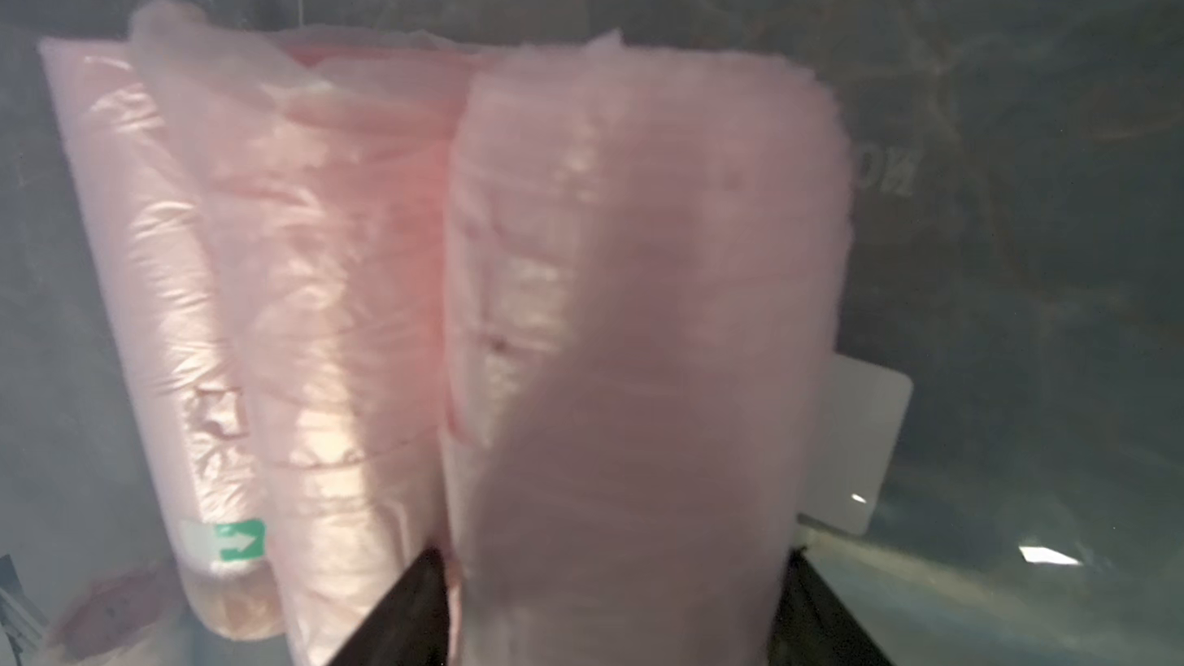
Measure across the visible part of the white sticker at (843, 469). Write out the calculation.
Physical size ≈ 3.0 cm
Edge pixels: (826, 526), (875, 365)
Size in the image = √((875 - 826)² + (526 - 365)²) = 168 px
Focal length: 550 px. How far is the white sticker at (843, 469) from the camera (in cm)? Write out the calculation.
Distance = focal length × physical size / size in the image = 550 × 3.0 / 168 = 9.8 cm
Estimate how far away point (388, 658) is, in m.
0.073
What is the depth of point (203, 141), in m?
0.066
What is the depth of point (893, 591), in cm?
9.7
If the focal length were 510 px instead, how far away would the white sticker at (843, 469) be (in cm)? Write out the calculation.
Distance = focal length × physical size / size in the image = 510 × 3.0 / 168 = 9.1 cm
